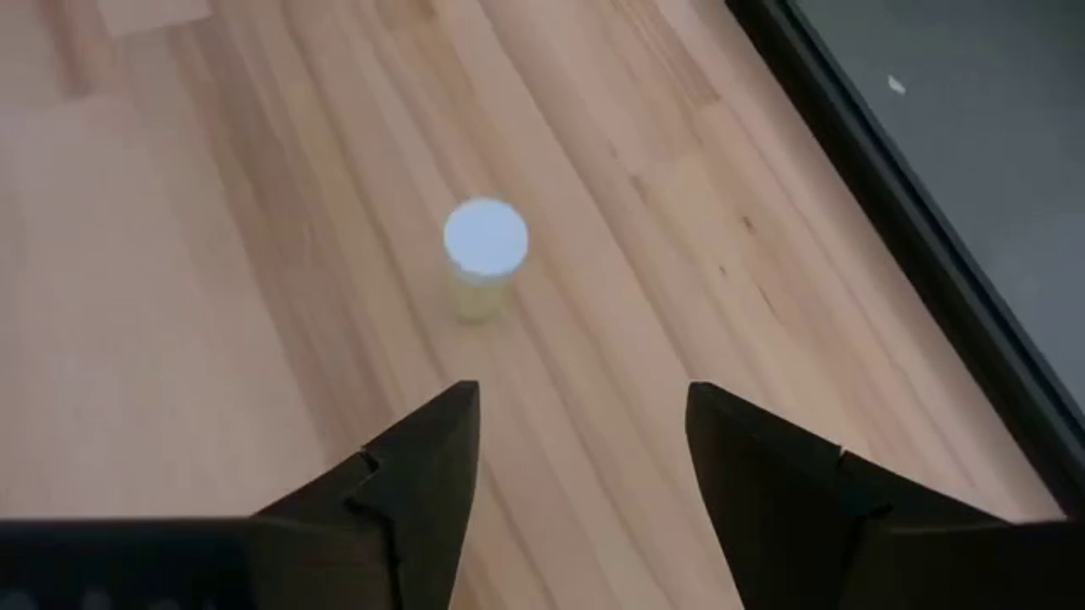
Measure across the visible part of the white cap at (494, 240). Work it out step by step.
Physical size ≈ 2.7 cm
Edge pixels: (445, 240), (528, 240)
Size in the image = 528 - 445 = 83 px
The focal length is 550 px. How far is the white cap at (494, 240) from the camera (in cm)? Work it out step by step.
Distance from the camera = focal length · physical size / size in the image = 550 · 2.7 / 83 = 17.9 cm
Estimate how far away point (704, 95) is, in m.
0.287
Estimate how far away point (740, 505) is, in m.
0.085
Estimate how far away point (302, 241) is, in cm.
22.6
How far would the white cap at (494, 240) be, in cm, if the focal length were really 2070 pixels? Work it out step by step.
Distance from the camera = focal length · physical size / size in the image = 2070 · 2.7 / 83 = 67.3 cm
